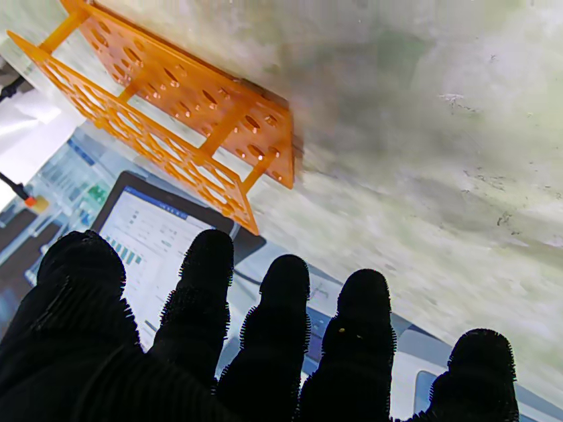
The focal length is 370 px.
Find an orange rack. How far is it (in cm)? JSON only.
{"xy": [246, 134], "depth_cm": 26.1}
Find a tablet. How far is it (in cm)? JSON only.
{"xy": [151, 222], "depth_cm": 86.8}
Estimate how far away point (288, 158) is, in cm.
25.0
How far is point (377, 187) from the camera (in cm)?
21.9
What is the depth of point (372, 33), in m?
0.135
